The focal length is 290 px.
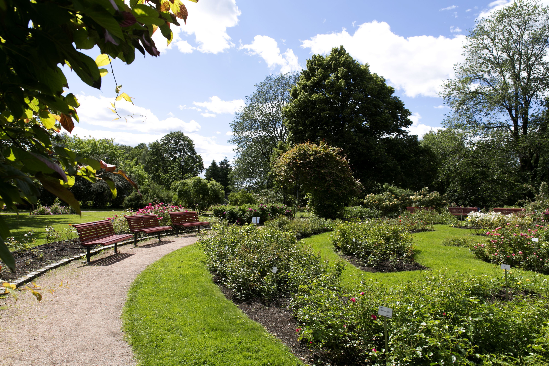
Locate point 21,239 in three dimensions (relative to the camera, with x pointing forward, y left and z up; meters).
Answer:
(7.89, 6.85, -1.54)

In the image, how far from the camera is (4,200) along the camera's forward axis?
0.65 m

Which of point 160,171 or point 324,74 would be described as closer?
point 324,74

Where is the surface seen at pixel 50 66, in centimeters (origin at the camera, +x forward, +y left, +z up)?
(73, 56, 29)

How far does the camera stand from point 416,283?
4.27 metres

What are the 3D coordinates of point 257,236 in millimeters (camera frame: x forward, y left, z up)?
(6785, 402, -1241)

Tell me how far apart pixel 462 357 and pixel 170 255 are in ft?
21.7

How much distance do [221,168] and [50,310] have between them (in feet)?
165

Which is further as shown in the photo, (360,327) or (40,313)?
(40,313)

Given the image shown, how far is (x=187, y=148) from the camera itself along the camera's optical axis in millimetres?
42781

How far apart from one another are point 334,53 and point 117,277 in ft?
68.9

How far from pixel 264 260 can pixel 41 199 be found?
914 inches

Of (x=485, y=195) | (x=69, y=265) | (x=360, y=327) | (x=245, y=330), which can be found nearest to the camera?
(x=360, y=327)

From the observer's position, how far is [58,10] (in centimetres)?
67

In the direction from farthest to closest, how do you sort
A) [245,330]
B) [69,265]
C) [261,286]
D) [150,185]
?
[150,185], [69,265], [261,286], [245,330]

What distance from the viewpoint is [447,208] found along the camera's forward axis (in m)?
16.4

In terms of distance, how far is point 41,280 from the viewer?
5.33 metres

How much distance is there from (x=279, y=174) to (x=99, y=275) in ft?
35.6

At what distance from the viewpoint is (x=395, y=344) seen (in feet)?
9.43

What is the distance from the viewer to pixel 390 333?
312 centimetres

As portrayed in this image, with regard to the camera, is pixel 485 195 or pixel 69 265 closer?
pixel 69 265

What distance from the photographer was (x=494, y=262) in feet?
22.9

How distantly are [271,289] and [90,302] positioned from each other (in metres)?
2.88
